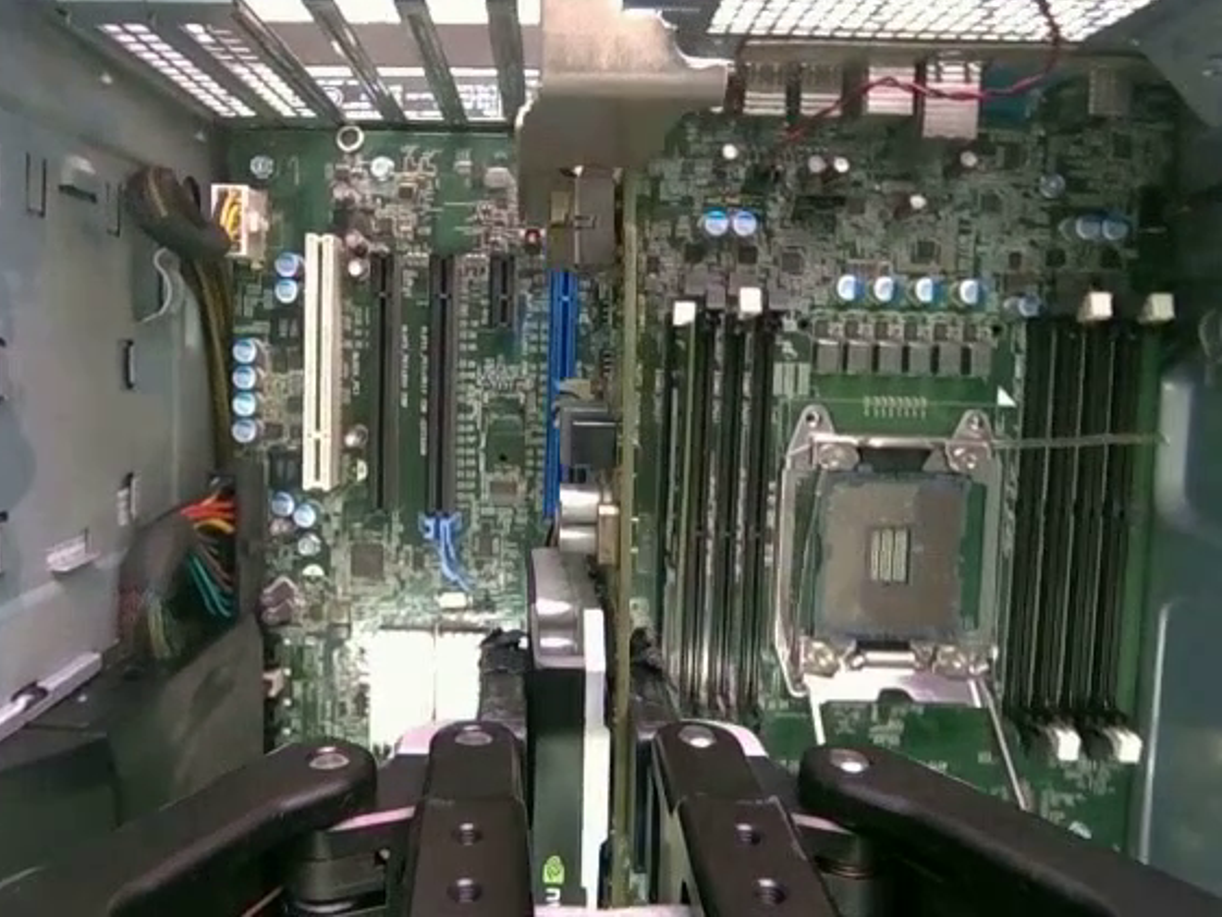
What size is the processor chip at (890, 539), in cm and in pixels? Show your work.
Physical span ≈ 5.8 cm
Edges: (886, 640), (894, 475)
Span in pixels = √((894 − 886)² + (640 − 475)²) = 165 px
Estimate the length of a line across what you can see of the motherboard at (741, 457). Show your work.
Physical span ≈ 31.6 cm
Edges: (241, 451), (1151, 463)
Span in pixels = √((1151 − 241)² + (463 − 451)²) = 910 px
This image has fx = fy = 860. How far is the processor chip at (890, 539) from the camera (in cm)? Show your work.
Distance from the camera = focal length × physical span ÷ span in pixels = 860 × 5.8 ÷ 165 = 30.2 cm
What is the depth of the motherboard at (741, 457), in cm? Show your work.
Distance from the camera = focal length × physical span ÷ span in pixels = 860 × 31.6 ÷ 910 = 29.9 cm
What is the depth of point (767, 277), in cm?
29.4
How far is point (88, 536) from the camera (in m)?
0.23
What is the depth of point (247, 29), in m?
0.21
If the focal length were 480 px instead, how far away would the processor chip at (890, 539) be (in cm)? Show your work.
Distance from the camera = focal length × physical span ÷ span in pixels = 480 × 5.8 ÷ 165 = 16.9 cm
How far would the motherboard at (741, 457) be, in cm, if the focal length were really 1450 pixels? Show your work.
Distance from the camera = focal length × physical span ÷ span in pixels = 1450 × 31.6 ÷ 910 = 50.4 cm
